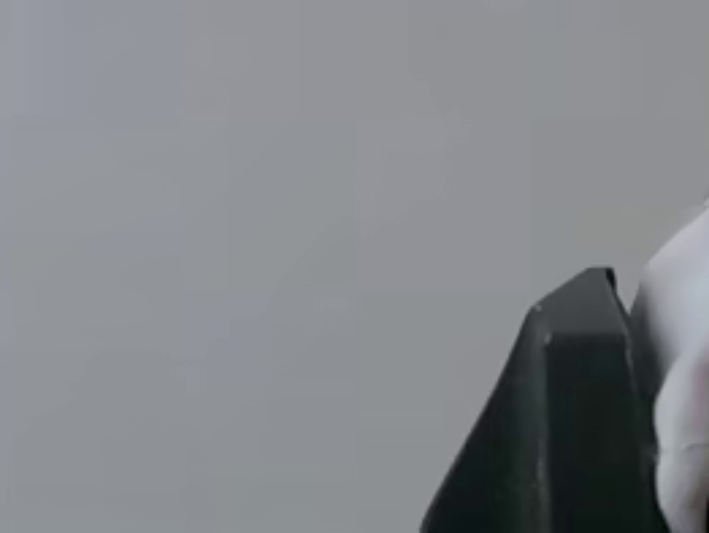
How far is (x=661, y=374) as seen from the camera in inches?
2.73

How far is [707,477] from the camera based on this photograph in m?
0.063

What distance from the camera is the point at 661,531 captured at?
0.062m

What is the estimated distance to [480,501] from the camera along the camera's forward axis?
6.7 centimetres

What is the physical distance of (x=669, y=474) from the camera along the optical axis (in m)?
0.064
